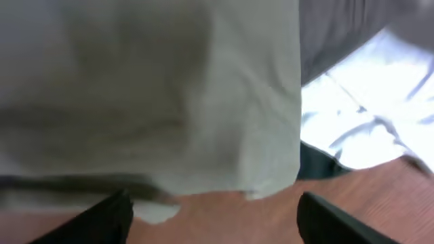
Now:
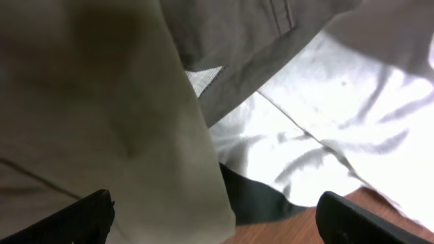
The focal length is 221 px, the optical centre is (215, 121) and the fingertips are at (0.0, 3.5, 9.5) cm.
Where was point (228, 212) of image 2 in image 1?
[296, 162]
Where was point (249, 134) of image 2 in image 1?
[311, 107]
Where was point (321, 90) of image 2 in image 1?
[379, 74]
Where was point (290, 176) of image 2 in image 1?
[343, 142]
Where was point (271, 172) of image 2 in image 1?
[327, 139]
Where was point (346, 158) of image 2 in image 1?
[394, 128]
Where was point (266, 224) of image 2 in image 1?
[317, 180]
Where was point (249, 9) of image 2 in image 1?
[338, 10]
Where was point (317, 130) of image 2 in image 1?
[372, 105]
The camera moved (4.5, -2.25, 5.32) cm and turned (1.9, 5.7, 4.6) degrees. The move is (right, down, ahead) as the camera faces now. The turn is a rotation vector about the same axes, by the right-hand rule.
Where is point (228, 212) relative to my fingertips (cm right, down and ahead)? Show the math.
Match in image 1: (296, 162)
Lens distortion: small
Without the rotation = (296, 162) rotated by (-1.9, -5.7, -4.6) degrees = (275, 163)
Parallax in y = 163 - 212 = -49 px
Pixels from centre = 163 - 121 = 42 px
Depth = (focal length * move down - pixels from centre * move ahead) / parallax = (221 * (-2.25) - 42 * 5.32) / (-49) = (-497.25 - 223.44) / (-49) = -720.69 / (-49) = 14.7 cm
Right of the camera = (x - centre x) * depth / focal length = (228 - 215) * 14.7 / 221 = 0.9 cm
Down from the camera = (y - centre y) * depth / focal length = (212 - 121) * 14.7 / 221 = 6.1 cm
Offset = (right, down, depth) - fingertips = (0.9, 6.1, 14.7) - (0.0, 3.5, 9.5) = (0.9, 2.6, 5.2) cm
Between the fingers? no
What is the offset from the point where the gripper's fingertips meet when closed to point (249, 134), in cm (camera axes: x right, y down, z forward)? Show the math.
Match in image 1: (311, 107)
Lens distortion: small
Without the rotation = (311, 107) rotated by (-1.9, -5.7, -4.6) degrees = (285, 108)
Parallax in x = 285 - 249 = 36 px
Pixels from centre = 285 - 215 = 70 px
Depth = (focal length * move right - pixels from centre * move ahead) / parallax = (221 * 4.5 - 70 * 5.32) / 36 = (994.5 - 372.4) / 36 = 622.1 / 36 = 17.3 cm
Right of the camera = (x - centre x) * depth / focal length = (249 - 215) * 17.3 / 221 = 2.7 cm
Down from the camera = (y - centre y) * depth / focal length = (134 - 121) * 17.3 / 221 = 1.0 cm
Offset = (right, down, depth) - fingertips = (2.7, 1.0, 17.3) - (0.0, 3.5, 9.5) = (2.7, -2.5, 7.8) cm
Between the fingers? no
